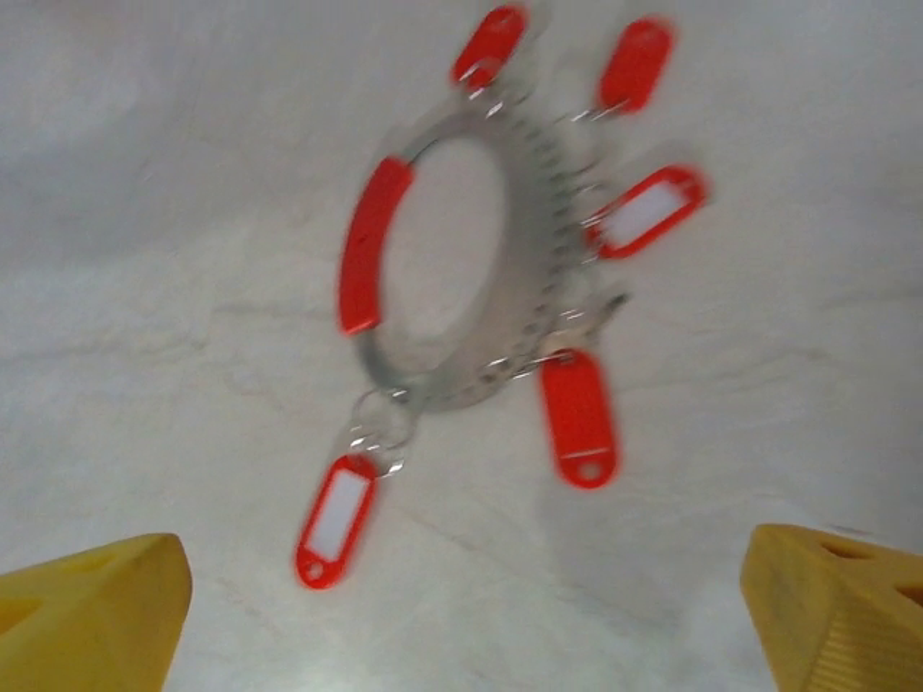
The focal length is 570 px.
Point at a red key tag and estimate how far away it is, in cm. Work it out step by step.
Position in the image: (341, 508)
Opposite edges: (308, 587), (362, 455)
Size in the image = sqrt((362 - 308)**2 + (587 - 455)**2) = 143 px
True size ~ 4.9 cm
Distance from the camera = focal length * true size / size in the image = 570 * 4.9 / 143 = 19.5 cm
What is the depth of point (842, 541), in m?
0.082
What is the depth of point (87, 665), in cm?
7.1
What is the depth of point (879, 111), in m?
0.204
